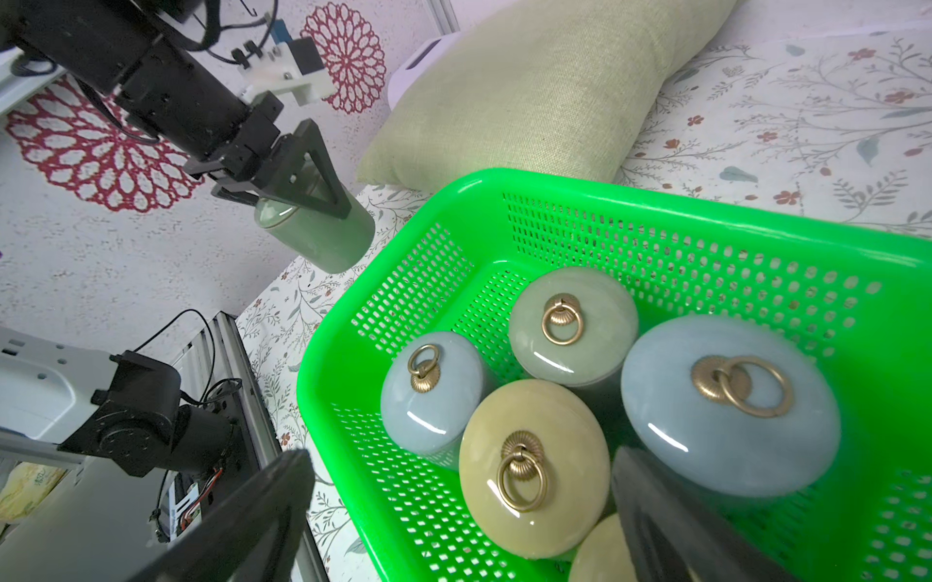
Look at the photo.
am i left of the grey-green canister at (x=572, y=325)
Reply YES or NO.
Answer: YES
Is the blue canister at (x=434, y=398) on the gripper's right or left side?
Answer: left
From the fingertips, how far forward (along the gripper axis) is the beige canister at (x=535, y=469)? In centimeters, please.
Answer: about 4.3 cm
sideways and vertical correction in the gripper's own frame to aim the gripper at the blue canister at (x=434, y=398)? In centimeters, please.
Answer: 1.9 cm left and 6.8 cm down
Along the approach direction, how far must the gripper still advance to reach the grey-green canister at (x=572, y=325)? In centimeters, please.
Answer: about 10.3 cm
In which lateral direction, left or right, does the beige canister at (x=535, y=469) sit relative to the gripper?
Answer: right
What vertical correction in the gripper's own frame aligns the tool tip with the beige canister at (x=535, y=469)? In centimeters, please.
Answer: 5.9 cm down
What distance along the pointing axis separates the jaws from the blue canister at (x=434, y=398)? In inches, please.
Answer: about 3.8 in
